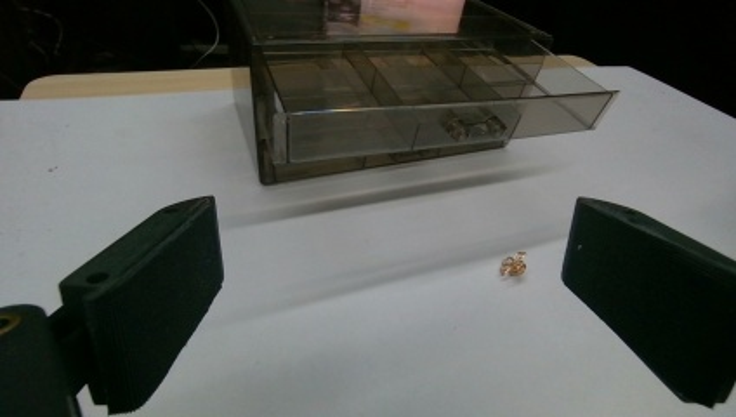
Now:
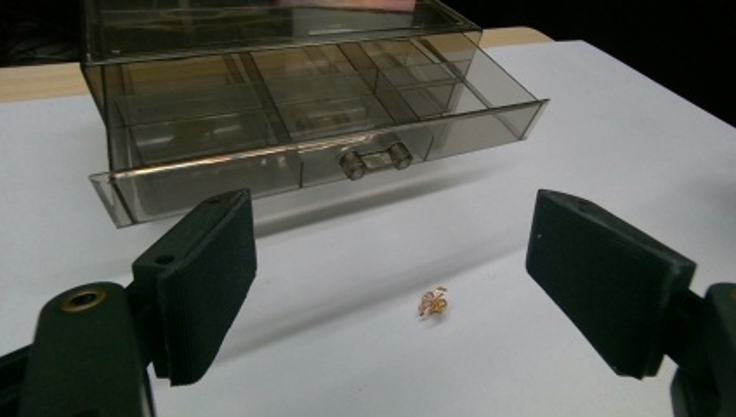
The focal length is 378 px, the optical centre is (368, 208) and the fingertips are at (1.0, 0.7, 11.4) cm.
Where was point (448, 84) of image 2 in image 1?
[519, 84]
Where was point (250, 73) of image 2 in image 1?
[362, 64]
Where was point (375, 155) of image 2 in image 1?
[475, 125]
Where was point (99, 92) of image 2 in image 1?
[258, 65]
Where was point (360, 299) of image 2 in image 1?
[446, 259]
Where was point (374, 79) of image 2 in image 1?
[460, 74]
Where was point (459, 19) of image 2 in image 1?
[531, 30]
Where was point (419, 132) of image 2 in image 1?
[509, 110]
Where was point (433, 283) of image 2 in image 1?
[512, 251]
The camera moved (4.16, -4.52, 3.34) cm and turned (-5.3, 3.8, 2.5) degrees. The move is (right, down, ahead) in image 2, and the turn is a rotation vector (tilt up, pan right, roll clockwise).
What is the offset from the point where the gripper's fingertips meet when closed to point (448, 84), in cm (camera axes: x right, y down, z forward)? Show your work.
In image 1: (519, 84)
Lens distortion: small
Corrected for the turn = (519, 84) rotated by (5.3, -3.8, -2.5) degrees = (489, 41)
Disparity in y = 41 - 84 = -43 px
Pixels from centre = 41 - 208 = -167 px
Depth = (focal length * move down - pixels from centre * move ahead) / disparity = (378 * (-4.52) - (-167) * 3.34) / (-43) = (-1708.56 - (-557.78)) / (-43) = -1150.78 / (-43) = 26.8 cm
Right of the camera = (x - centre x) * depth / focal length = (448 - 368) * 26.8 / 378 = 5.7 cm
Down from the camera = (y - centre y) * depth / focal length = (84 - 208) * 26.8 / 378 = -8.8 cm
From the fingertips = (right, down, depth) - fingertips = (5.7, -8.8, 26.8) - (1.0, 0.7, 11.4) = (4.7, -9.5, 15.4) cm
Would the fingertips close on that exact spot? no
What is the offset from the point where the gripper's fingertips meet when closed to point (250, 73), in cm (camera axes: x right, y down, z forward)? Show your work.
In image 1: (362, 64)
Lens distortion: small
Corrected for the turn = (362, 64) rotated by (5.3, -3.8, -2.5) degrees = (329, 23)
Disparity in x = 329 - 250 = 79 px
Pixels from centre = 329 - 368 = -39 px
Depth = (focal length * move right - pixels from centre * move ahead) / disparity = (378 * 4.16 - (-39) * 3.34) / 79 = (1572.48 - (-130.26)) / 79 = 1702.74 / 79 = 21.6 cm
Right of the camera = (x - centre x) * depth / focal length = (250 - 368) * 21.6 / 378 = -6.7 cm
Down from the camera = (y - centre y) * depth / focal length = (73 - 208) * 21.6 / 378 = -7.7 cm
From the fingertips = (right, down, depth) - fingertips = (-6.7, -7.7, 21.6) - (1.0, 0.7, 11.4) = (-7.7, -8.4, 10.2) cm
Would the fingertips close on that exact spot? no
